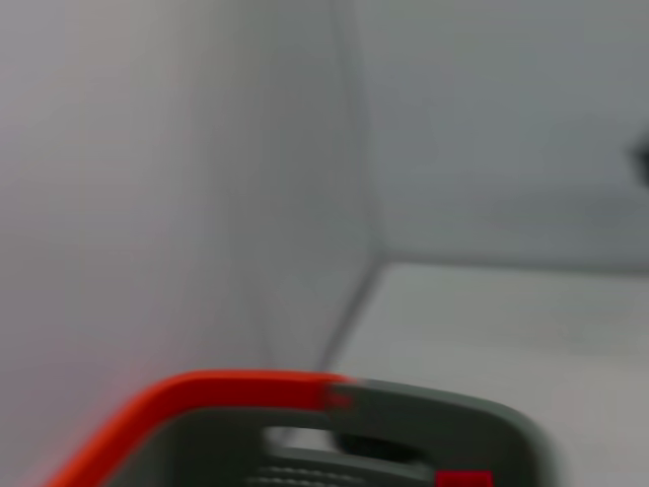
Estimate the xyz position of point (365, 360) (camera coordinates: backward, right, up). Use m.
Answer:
(-0.711, 0.055, -0.131)

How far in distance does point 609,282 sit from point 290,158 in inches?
17.72

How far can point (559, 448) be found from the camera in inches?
22.14

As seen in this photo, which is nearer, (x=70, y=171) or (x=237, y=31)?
(x=70, y=171)

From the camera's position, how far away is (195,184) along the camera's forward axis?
0.478 meters

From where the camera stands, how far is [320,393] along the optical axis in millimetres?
387

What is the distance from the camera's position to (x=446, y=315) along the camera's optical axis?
0.774m

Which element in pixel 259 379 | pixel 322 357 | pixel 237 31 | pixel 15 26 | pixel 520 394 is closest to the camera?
pixel 15 26

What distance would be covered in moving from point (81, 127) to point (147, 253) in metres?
0.096

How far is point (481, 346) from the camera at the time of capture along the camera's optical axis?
0.709m

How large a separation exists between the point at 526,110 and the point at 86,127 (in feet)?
1.903

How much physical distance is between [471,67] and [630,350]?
38.1 cm

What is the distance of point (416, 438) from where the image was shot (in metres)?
0.375

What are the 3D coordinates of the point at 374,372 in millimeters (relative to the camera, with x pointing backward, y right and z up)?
(-690, 64, -141)

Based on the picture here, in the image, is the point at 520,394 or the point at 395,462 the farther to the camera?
the point at 520,394

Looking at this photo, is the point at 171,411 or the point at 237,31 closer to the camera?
the point at 171,411

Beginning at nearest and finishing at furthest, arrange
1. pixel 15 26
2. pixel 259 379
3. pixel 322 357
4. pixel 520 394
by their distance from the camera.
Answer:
1. pixel 15 26
2. pixel 259 379
3. pixel 520 394
4. pixel 322 357

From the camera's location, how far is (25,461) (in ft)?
1.073

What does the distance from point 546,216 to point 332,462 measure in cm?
54.7

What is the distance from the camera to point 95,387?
375 mm

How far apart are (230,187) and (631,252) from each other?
56.2 centimetres

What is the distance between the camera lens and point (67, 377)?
13.91 inches

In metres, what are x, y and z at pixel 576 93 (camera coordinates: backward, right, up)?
(-0.752, 0.312, 0.184)
